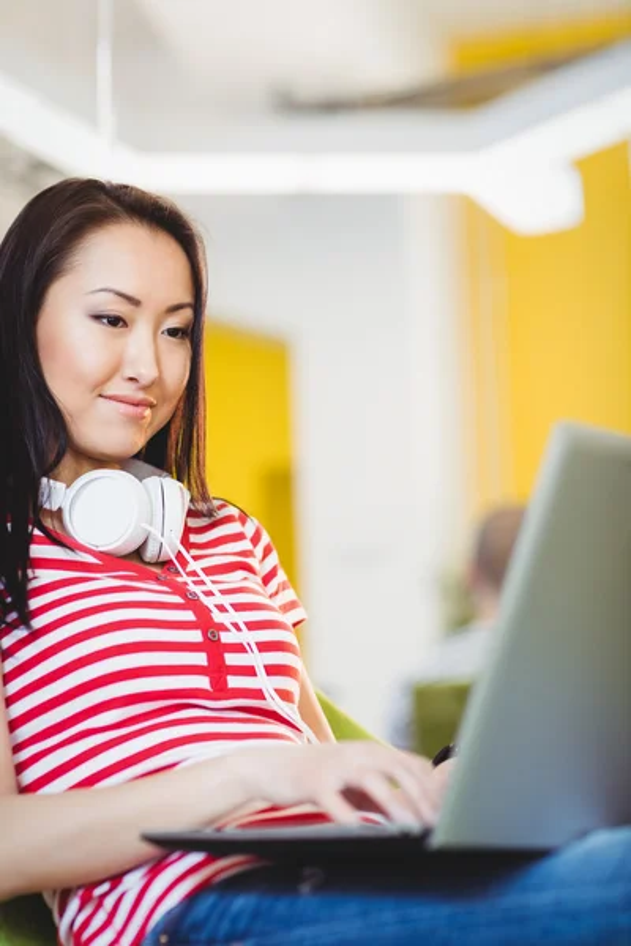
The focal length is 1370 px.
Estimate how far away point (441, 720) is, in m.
2.68
